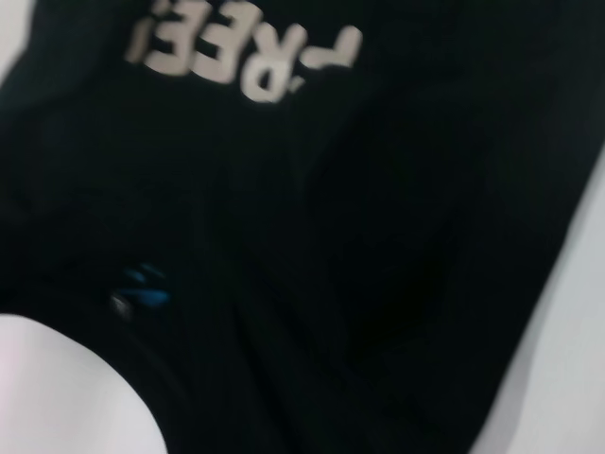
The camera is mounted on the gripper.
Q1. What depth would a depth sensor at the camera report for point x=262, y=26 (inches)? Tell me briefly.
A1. The depth at point x=262, y=26 is 13.9 in.

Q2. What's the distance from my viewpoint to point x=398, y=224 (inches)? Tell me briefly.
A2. The z-distance from the camera to point x=398, y=224 is 10.3 in.

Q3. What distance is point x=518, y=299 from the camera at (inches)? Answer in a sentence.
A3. Relative to the camera, point x=518, y=299 sits at a depth of 9.8 in.

